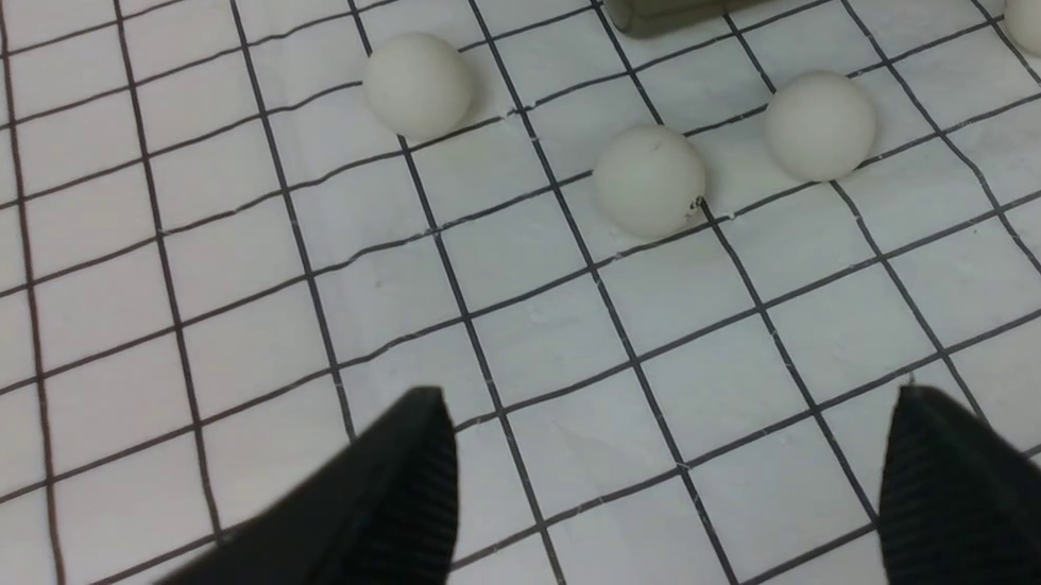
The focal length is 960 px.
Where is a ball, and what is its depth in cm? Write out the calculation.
Position in the image: (820, 110)
Endpoints: (764, 126), (875, 126)
Size in pixels = 875 - 764 = 111 px
True size: about 4.0 cm
Distance from the camera = focal length * true size / size in pixels = 960 * 4.0 / 111 = 34.6 cm
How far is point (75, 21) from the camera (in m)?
0.420
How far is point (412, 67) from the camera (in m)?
0.358
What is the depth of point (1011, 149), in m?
0.367
